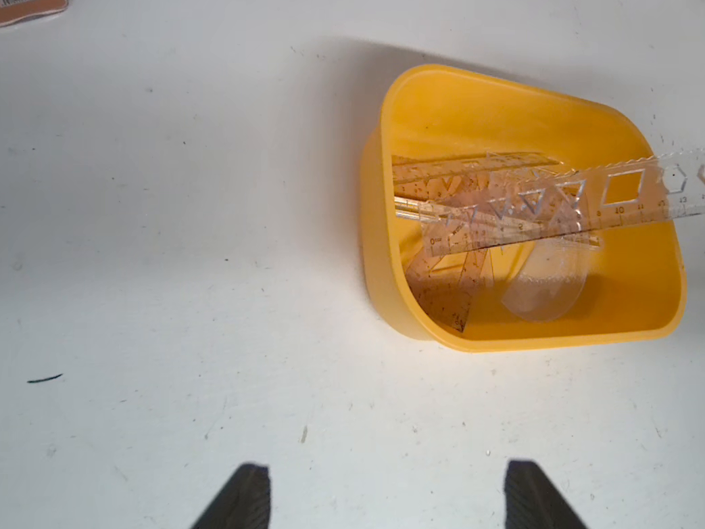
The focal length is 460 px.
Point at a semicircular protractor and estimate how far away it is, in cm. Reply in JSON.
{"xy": [544, 286], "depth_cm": 35.3}
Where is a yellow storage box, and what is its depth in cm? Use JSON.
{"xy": [507, 90], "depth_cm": 31.3}
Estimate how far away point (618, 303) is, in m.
0.351
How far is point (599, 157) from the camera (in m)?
0.381
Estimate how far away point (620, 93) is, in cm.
48.5
